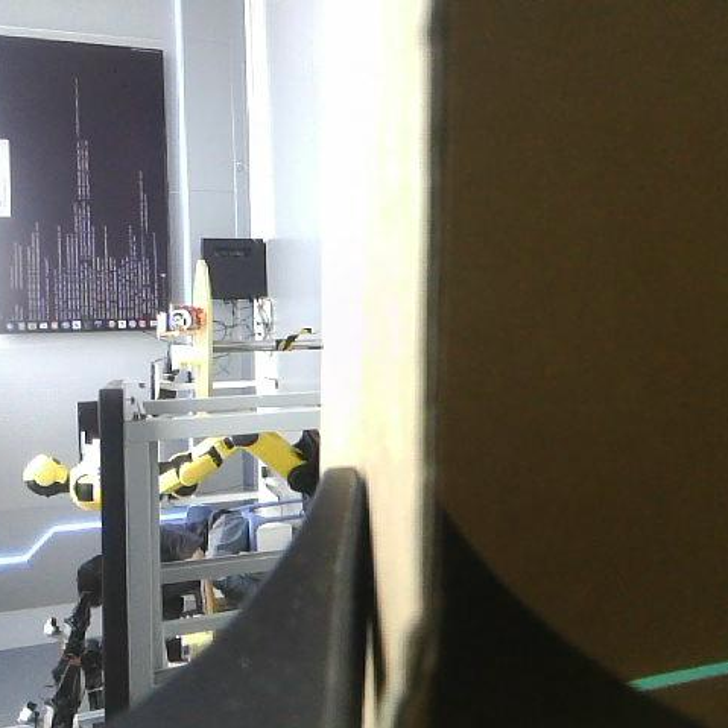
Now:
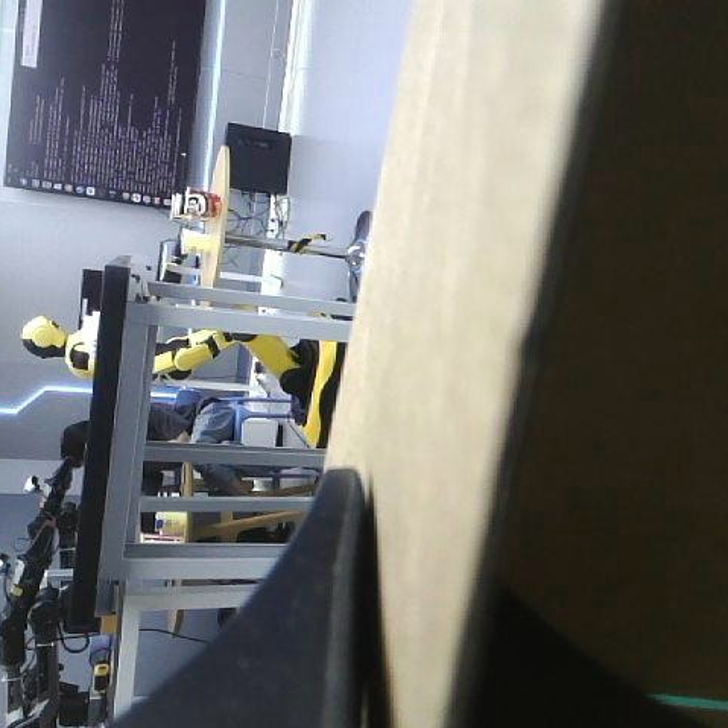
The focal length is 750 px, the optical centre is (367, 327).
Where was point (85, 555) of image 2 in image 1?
[114, 689]
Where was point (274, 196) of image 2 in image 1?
[256, 300]
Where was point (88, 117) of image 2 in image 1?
[66, 255]
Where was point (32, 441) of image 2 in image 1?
[47, 587]
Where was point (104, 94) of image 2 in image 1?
[78, 231]
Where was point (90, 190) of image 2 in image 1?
[76, 324]
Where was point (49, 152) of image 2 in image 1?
[31, 294]
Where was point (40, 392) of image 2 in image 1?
[48, 535]
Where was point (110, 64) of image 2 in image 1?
[81, 202]
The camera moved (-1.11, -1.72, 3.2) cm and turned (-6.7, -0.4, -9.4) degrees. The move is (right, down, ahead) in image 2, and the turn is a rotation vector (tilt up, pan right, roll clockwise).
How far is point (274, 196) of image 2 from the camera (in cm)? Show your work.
Same point in image 1: (256, 300)
Lens distortion: small
Corrected for the turn = (256, 300) rotated by (6.7, 0.4, 9.4) degrees = (273, 194)
Shift in y = 194 - 196 = -2 px, too small to triangulate
Depth: about 486.5 cm
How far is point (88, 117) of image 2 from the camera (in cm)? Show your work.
Same point in image 1: (66, 255)
Lens distortion: small
Corrected for the turn = (66, 255) rotated by (6.7, 0.4, 9.4) degrees = (89, 117)
Shift in x = 89 - 88 = 1 px, too small to triangulate
Depth: about 485.9 cm
